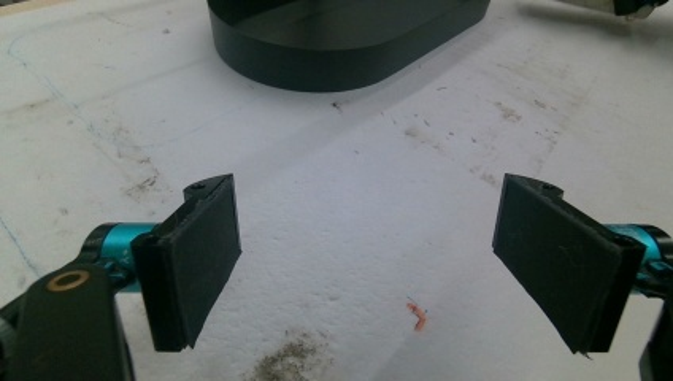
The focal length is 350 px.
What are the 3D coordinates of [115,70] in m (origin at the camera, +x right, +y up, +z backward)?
(-0.152, 0.082, -0.235)

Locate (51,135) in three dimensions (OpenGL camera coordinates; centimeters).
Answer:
(-15.7, 3.0, -18.8)

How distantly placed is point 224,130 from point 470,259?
151mm

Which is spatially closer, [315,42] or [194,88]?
[194,88]

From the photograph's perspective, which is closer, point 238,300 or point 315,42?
point 238,300

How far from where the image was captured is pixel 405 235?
16.4 centimetres

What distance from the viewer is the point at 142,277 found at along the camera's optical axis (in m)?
0.069

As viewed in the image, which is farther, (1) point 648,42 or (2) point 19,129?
(1) point 648,42

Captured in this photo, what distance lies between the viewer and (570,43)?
12.89 inches

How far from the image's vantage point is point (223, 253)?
0.091 m

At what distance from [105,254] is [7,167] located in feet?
0.498

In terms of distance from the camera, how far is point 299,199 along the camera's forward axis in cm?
17.3

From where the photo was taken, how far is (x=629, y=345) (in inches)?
5.46

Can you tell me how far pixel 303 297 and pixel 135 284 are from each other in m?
0.077

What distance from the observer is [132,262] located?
74 millimetres

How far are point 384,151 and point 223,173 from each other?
0.300ft

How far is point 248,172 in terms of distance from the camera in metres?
0.183

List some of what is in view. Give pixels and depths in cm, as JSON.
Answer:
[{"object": "white board", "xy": [357, 199], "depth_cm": 17.7}]
